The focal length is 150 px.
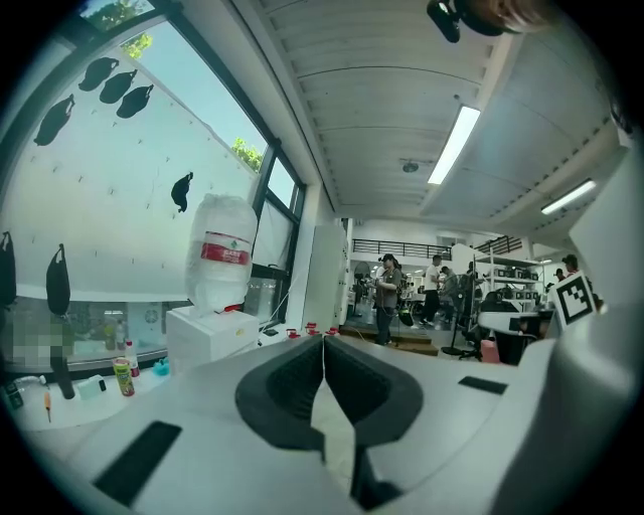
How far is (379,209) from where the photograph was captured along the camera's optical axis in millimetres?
3199

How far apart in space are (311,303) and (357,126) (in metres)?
2.397

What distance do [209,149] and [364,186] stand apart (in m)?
2.543

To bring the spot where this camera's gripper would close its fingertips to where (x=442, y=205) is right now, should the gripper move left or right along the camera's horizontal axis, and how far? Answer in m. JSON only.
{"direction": "right", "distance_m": 2.479}

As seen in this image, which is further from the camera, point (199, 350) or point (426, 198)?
point (426, 198)

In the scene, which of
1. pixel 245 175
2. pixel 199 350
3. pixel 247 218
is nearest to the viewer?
pixel 199 350

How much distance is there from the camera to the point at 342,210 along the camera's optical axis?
11.338 feet

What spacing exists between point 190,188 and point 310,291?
177.0cm

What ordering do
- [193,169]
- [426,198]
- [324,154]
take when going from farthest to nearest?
1. [426,198]
2. [324,154]
3. [193,169]

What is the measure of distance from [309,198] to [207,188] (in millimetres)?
1643

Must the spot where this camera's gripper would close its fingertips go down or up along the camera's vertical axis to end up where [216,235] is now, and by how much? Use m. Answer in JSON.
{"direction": "up", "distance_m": 0.139}

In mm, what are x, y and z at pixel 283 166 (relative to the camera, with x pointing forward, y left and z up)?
(1851, 508, 1267)

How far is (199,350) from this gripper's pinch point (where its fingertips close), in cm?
56.5

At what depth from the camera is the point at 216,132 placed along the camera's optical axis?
0.865 meters

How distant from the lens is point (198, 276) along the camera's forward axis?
452 mm

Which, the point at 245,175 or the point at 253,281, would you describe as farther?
the point at 253,281

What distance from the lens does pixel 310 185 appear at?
2396 millimetres

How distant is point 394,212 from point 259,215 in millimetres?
2864

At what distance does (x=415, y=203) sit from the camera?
2.839 metres

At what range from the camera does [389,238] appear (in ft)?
16.832

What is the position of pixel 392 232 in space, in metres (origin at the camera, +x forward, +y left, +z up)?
(5.142, -2.608, 0.957)

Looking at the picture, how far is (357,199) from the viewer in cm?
318.0

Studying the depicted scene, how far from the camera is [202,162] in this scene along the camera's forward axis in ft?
2.725

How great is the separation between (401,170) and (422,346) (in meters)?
3.178

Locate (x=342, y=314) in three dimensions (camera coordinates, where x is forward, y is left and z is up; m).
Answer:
(2.867, -0.431, -1.083)

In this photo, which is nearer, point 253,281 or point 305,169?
point 253,281

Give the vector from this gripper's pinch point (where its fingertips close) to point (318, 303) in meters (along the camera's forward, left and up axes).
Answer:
(1.936, 0.038, -0.554)
